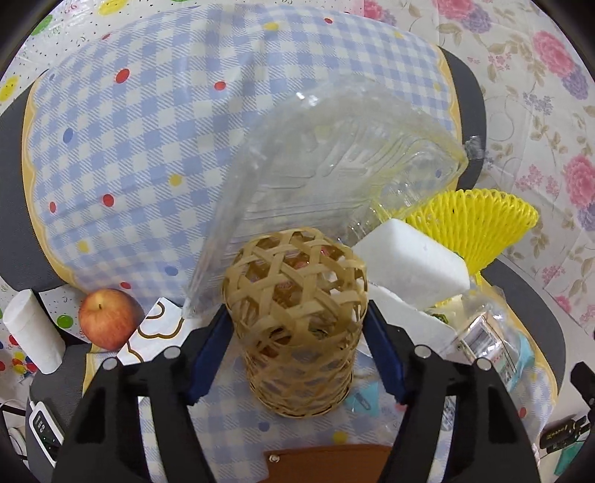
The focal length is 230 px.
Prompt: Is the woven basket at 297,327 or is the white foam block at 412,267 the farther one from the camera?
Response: white foam block

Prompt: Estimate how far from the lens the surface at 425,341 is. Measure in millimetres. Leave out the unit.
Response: 143

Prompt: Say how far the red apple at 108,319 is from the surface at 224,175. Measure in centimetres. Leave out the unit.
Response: 20.6

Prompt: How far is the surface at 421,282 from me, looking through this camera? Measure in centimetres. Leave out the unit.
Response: 14.9

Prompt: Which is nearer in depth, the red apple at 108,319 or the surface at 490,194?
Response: surface at 490,194

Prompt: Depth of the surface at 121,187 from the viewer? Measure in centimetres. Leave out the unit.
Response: 15.0

